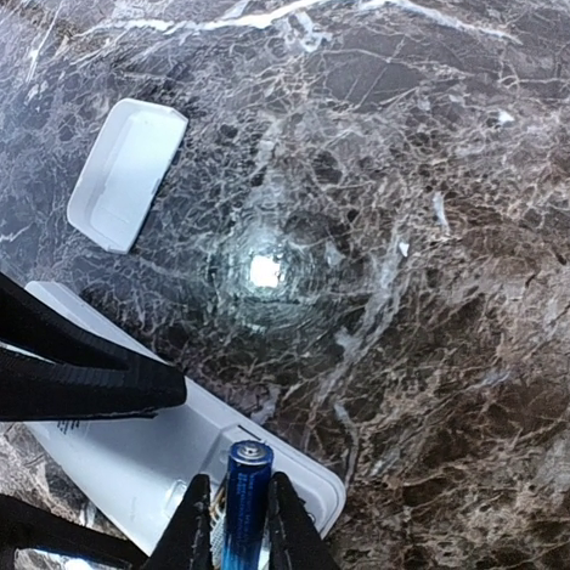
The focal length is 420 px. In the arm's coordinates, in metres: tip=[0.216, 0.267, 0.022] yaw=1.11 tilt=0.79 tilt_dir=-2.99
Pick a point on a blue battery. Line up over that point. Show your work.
Blue battery: at (248, 473)
Going straight down, the gripper lands at: (240, 491)
Offset right in the picture ≈ 0.007 m
Offset up in the picture ≈ 0.008 m
Picture right, in the arm's axes = (cos(yaw), sin(yaw)) = (cos(1.11), sin(1.11)) = (0.445, 0.896)
Picture up, in the arm's axes = (-sin(yaw), cos(yaw)) = (-0.896, 0.445)
Move = offset right × picture right + offset up × picture up = 0.007 × (0.445, 0.896) + 0.008 × (-0.896, 0.445) = (-0.004, 0.010) m
New position = tip + move = (0.216, 0.267) + (-0.004, 0.010) = (0.212, 0.277) m
Distance to move = √((-0.004)² + 0.010²) = 0.011 m
Lined up before moving (within 0.02 m)? 0.011 < 0.02, so yes
